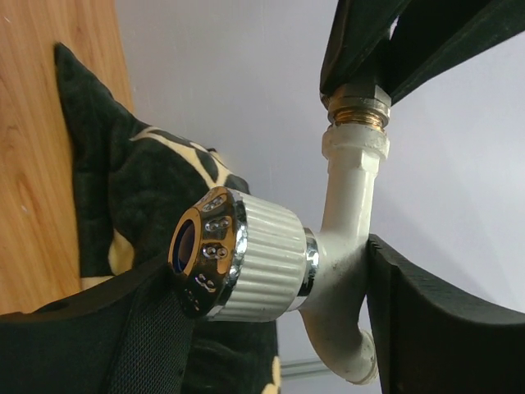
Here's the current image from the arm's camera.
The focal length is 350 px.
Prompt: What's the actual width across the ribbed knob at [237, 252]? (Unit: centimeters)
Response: That'd be about 4.1 cm.

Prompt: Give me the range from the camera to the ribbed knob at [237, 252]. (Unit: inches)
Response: Estimated at 3.7 in.

